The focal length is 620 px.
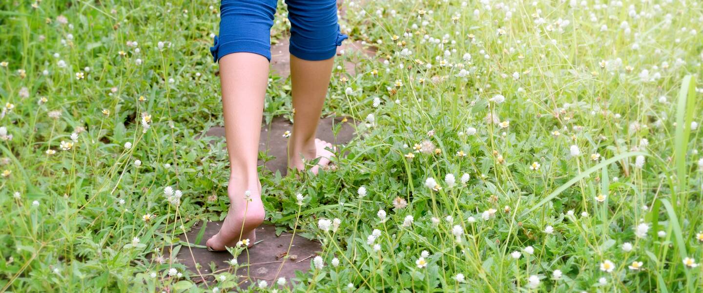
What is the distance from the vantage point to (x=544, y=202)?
1.69m

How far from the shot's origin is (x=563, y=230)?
192cm

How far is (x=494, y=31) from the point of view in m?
3.04

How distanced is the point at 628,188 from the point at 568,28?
1.58 meters

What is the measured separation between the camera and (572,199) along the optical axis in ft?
6.88

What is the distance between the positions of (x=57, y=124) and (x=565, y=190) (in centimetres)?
211

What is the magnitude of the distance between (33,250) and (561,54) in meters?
2.31

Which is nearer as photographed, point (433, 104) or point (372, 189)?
point (372, 189)

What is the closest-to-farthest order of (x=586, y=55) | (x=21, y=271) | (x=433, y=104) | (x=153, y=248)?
(x=21, y=271), (x=153, y=248), (x=433, y=104), (x=586, y=55)

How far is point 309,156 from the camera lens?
2445 mm

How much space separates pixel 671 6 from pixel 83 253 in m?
3.58

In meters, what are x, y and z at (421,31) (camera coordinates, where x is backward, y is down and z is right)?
(-2.91, -0.54, 0.33)

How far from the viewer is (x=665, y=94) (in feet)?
9.08

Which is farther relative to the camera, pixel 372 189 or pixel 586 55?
pixel 586 55

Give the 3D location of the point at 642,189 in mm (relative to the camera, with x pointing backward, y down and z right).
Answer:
(-1892, 132, 891)

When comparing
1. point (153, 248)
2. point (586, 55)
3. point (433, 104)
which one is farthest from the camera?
point (586, 55)

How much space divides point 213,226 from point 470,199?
2.99 ft

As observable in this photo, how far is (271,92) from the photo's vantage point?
10.3 feet

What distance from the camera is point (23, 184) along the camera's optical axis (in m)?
2.06

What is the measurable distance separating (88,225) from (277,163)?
0.80 metres

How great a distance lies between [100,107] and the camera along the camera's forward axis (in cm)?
285

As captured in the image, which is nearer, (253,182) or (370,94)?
(253,182)

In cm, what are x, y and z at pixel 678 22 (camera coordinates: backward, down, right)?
(-355, -71, 188)
